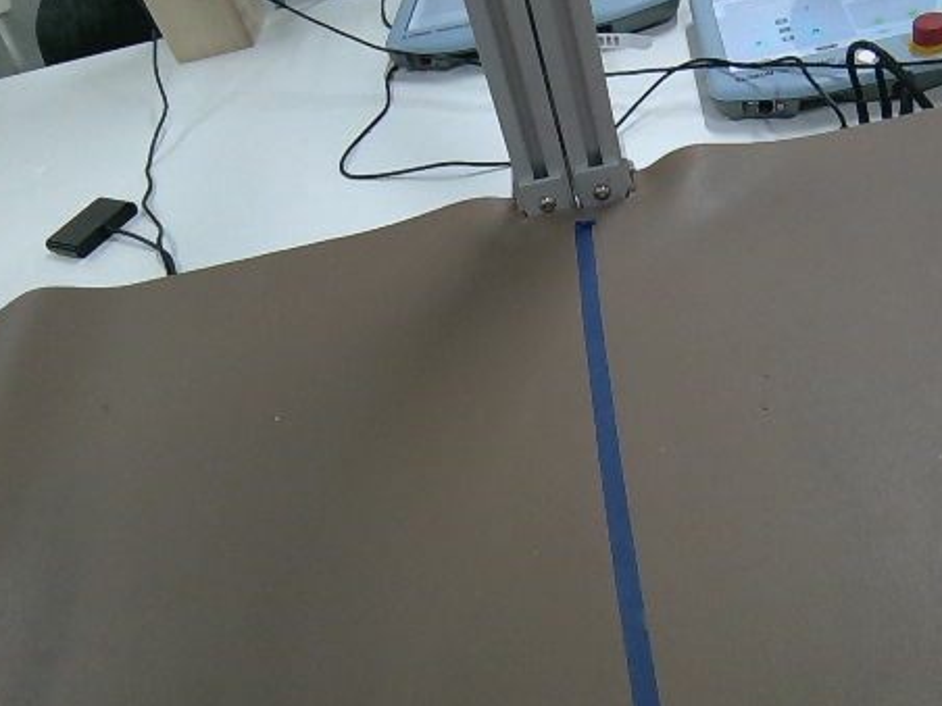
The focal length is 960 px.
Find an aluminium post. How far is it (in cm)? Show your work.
Location: (549, 84)
Edge pixels: (491, 93), (603, 66)
Apparent size = √((603 - 491)² + (93 - 66)²) = 115 px
True size ≈ 6.1 cm
Distance from the camera = focal length · true size / apparent size = 960 · 6.1 / 115 = 50.9 cm
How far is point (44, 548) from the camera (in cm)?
47.2
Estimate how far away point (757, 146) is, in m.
0.574
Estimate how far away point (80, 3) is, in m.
1.225
